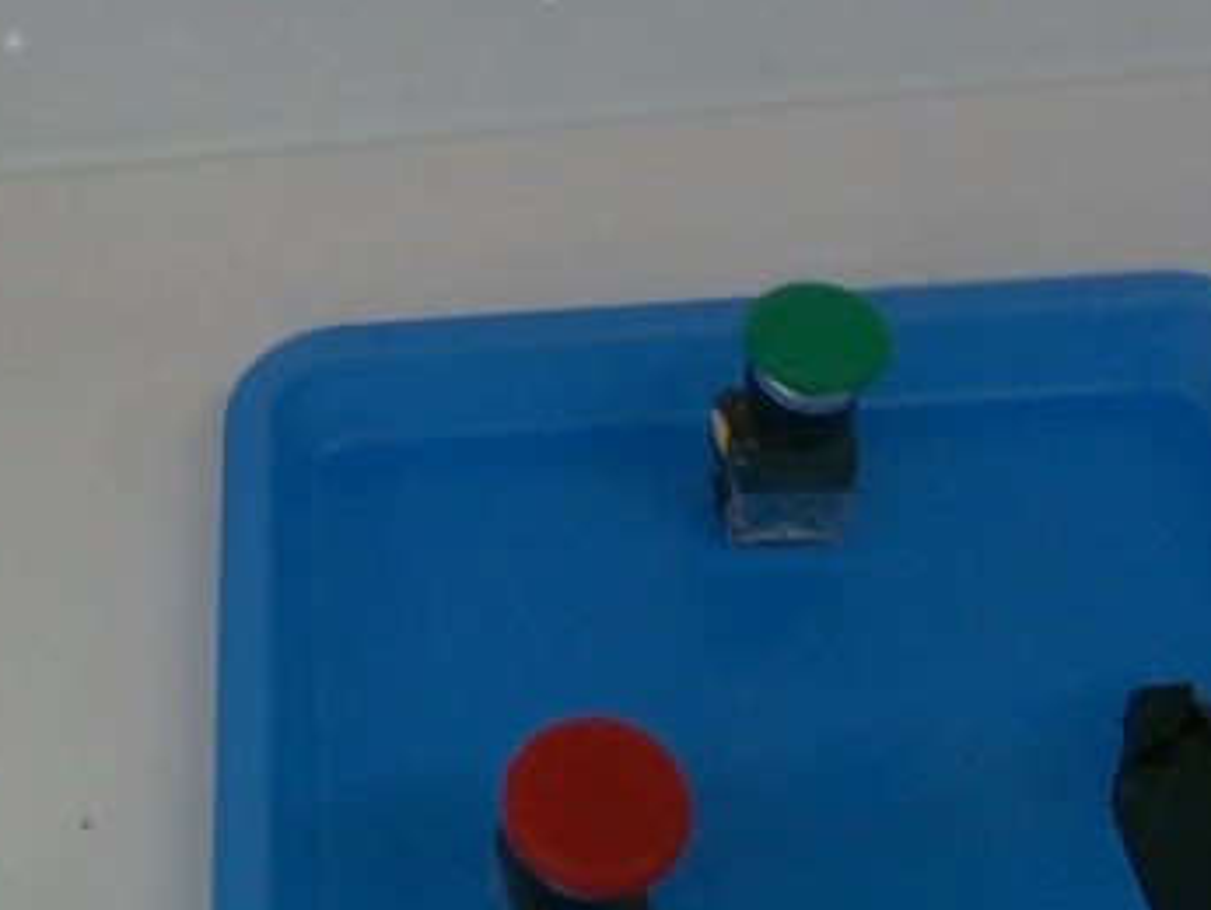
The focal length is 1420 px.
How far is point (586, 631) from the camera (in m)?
0.391
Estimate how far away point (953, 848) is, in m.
0.349
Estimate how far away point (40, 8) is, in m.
0.518
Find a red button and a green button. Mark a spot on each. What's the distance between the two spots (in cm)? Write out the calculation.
Red button: pixel (593, 792), depth ≈ 28.1 cm
Green button: pixel (820, 341), depth ≈ 35.9 cm
Difference across the image ≈ 11.7 cm
Depth difference = 35.9 - 28.1 = 7.8 cm
Total distance = sqrt(difference across the image^2 + depth difference^2) = sqrt(11.7^2 + 7.8^2) = 14.1 cm
